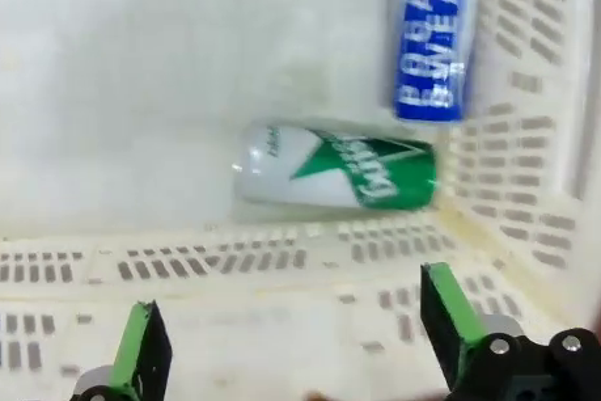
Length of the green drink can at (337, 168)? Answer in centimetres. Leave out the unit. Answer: 13.1
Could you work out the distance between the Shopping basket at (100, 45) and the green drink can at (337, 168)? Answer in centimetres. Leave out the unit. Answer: 17.5
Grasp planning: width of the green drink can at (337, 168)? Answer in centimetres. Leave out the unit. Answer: 4.9
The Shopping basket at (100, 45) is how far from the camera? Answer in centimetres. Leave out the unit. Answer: 29.7
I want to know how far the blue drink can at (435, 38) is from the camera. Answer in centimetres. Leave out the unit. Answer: 27.9
